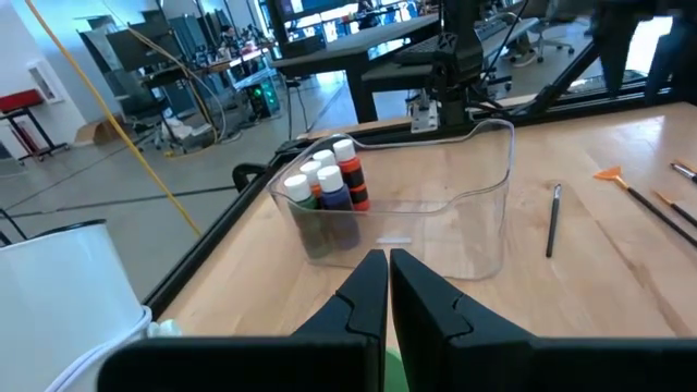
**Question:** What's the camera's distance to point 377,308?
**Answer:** 69 millimeters, roughly.

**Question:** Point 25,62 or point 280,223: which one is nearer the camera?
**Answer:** Point 280,223 is closer.

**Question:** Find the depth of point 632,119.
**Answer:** Looks like 566 millimeters.

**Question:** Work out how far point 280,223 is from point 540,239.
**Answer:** Straight line: 354 millimeters.

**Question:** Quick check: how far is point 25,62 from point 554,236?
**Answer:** I get 6634 millimeters.

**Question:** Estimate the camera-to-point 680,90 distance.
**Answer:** About 567 millimeters.

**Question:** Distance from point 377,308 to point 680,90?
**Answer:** About 753 millimeters apart.

